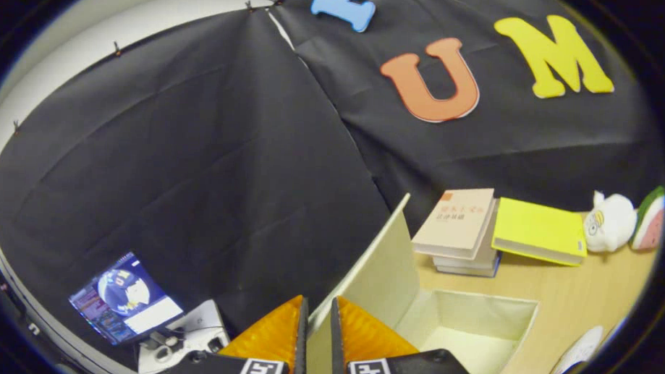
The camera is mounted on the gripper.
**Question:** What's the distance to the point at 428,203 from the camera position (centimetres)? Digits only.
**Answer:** 92.8

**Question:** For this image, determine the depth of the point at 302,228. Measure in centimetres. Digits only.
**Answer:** 89.2

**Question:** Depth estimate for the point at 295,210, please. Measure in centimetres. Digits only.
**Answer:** 88.6

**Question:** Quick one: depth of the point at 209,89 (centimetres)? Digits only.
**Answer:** 74.3

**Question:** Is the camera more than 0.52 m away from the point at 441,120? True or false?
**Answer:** True.

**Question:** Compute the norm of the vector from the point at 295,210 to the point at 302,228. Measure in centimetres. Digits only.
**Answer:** 9.0

